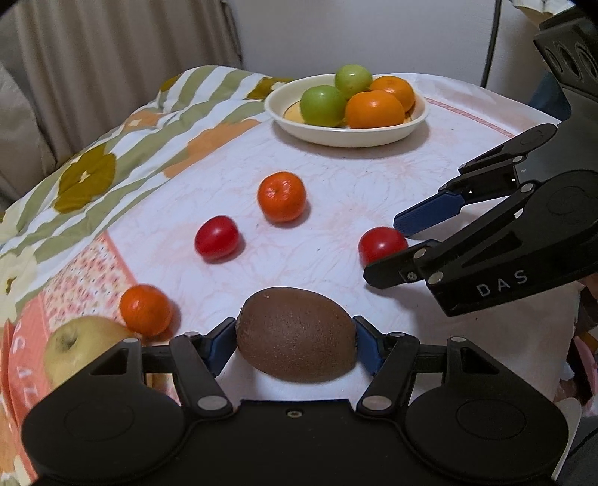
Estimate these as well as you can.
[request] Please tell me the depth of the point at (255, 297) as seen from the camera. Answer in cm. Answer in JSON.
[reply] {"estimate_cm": 14.3}
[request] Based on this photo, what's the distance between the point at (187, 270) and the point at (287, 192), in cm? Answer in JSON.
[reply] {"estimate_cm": 9.7}
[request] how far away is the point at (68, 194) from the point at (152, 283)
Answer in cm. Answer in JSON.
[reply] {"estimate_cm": 76.2}
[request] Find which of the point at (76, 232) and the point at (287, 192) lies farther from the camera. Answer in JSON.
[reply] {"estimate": "point at (76, 232)"}
